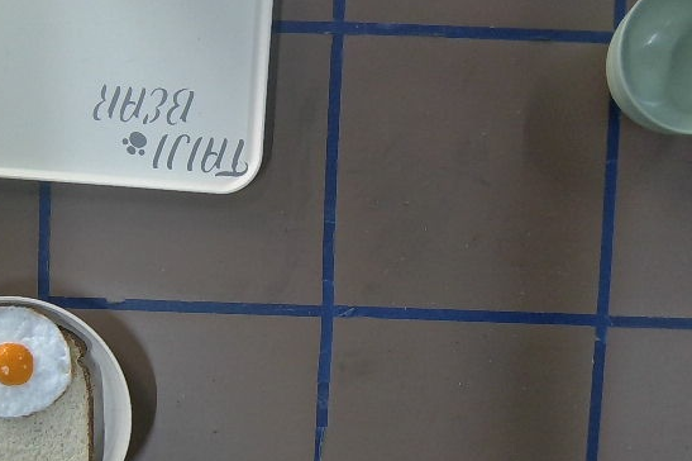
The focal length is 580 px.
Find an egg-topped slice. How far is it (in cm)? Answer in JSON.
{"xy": [15, 357], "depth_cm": 48.0}
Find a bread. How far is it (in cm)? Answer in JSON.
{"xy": [43, 446], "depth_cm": 49.9}
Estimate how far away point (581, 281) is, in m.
0.507
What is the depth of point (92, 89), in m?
0.496
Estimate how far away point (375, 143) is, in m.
0.500
